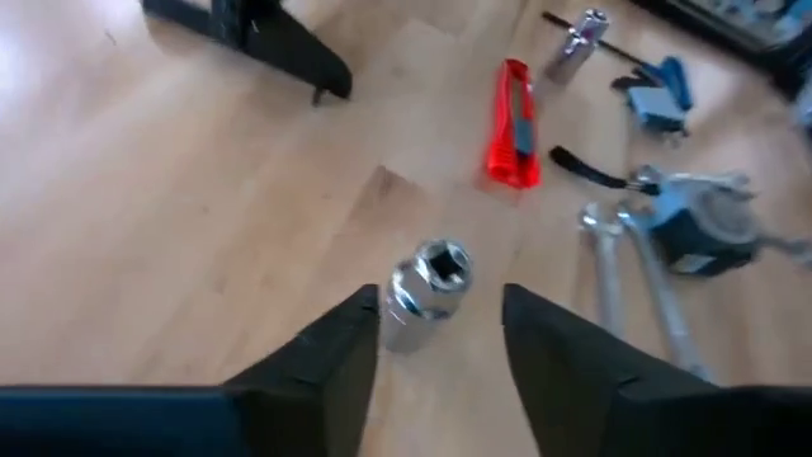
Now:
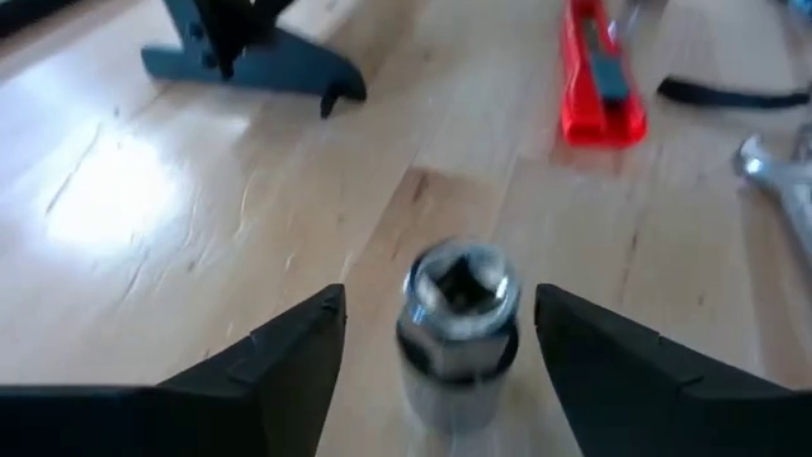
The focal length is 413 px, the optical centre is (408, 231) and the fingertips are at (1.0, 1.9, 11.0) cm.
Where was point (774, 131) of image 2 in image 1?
[605, 199]
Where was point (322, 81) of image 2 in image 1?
[318, 74]
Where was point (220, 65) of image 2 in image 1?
[239, 37]
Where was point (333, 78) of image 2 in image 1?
[328, 74]
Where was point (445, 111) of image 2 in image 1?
[408, 127]
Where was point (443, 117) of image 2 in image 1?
[406, 131]
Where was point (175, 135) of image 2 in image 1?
[178, 81]
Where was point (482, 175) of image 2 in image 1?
[429, 186]
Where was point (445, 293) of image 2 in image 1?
[434, 267]
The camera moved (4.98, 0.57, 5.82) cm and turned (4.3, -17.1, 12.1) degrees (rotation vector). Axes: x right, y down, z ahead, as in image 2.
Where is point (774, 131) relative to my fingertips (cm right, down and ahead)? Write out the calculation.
In image 1: (605, 199)
Lens distortion: small
Corrected for the turn = (605, 199) rotated by (-4.3, 17.1, -12.1) degrees = (773, 162)
Disparity in y = 162 - 131 = 31 px
Pixels from centre = 162 - 231 = -69 px
Depth = (focal length * move down - pixels from centre * move ahead) / disparity = (413 * 0.57 - (-69) * 5.82) / 31 = (235.41 - (-401.58)) / 31 = 636.99 / 31 = 20.5 cm
Right of the camera ≈ 18.5 cm
Down from the camera ≈ -5.1 cm
From the fingertips = (right, down, depth) - fingertips = (18.5, -5.1, 20.5) - (1.0, 1.9, 11.0) = (17.5, -7.0, 9.5) cm
If I closed now, would that point be between the fingertips? no
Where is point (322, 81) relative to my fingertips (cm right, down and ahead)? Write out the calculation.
In image 1: (318, 74)
Lens distortion: small
Corrected for the turn = (318, 74) rotated by (-4.3, 17.1, -12.1) degrees = (416, 121)
Disparity in x = 416 - 322 = 94 px
Pixels from centre = 416 - 408 = 8 px
Depth = (focal length * move right - pixels from centre * move ahead) / disparity = (413 * 4.98 - 8 * 5.82) / 94 = (2056.74 - 46.56) / 94 = 2010.18 / 94 = 21.4 cm
Right of the camera = (x - centre x) * depth / focal length = (322 - 408) * 21.4 / 413 = -4.5 cm
Down from the camera = (y - centre y) * depth / focal length = (81 - 231) * 21.4 / 413 = -7.8 cm
From the fingertips = (right, down, depth) - fingertips = (-4.5, -7.8, 21.4) - (1.0, 1.9, 11.0) = (-5.5, -9.7, 10.4) cm
If I closed now, would that point be between the fingertips? no
